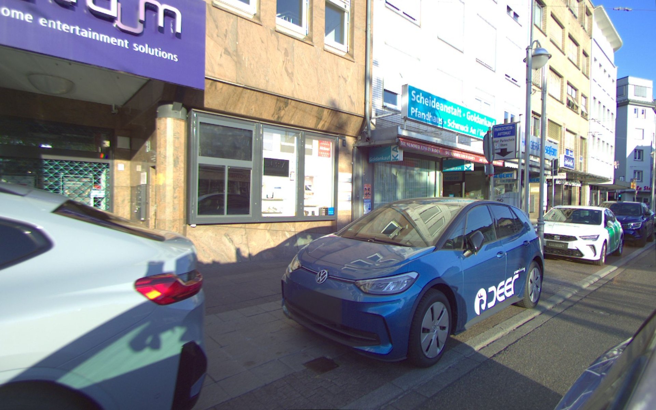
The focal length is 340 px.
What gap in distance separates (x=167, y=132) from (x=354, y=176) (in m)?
4.92

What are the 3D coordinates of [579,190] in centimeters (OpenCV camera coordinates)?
(1874, -78, 2483)

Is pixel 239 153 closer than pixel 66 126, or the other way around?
pixel 239 153

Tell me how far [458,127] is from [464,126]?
0.36 meters

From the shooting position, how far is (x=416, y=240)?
5163 mm

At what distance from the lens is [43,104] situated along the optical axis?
8170 mm

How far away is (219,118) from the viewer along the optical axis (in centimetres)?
702

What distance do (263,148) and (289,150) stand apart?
2.39 feet

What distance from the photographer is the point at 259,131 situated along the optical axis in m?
7.63

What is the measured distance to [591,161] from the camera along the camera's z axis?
26.9 meters

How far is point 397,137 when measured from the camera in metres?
8.45

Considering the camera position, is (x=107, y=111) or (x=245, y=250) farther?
(x=107, y=111)

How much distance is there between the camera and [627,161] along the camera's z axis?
165ft

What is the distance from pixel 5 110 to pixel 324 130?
7.34m

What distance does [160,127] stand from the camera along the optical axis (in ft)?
21.0

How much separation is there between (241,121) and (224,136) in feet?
1.73

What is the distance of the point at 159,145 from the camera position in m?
6.43

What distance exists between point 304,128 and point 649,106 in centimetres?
6645

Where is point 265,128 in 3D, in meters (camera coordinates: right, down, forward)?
(-1.38, -1.65, 8.04)

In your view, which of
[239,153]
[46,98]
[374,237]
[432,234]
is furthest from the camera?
[46,98]

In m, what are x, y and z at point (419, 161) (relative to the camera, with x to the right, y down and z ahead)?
(3.73, -1.50, 13.21)

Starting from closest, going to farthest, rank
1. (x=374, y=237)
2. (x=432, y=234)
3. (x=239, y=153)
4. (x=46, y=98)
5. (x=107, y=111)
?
(x=432, y=234) < (x=374, y=237) < (x=239, y=153) < (x=46, y=98) < (x=107, y=111)

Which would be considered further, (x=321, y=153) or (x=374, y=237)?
(x=321, y=153)
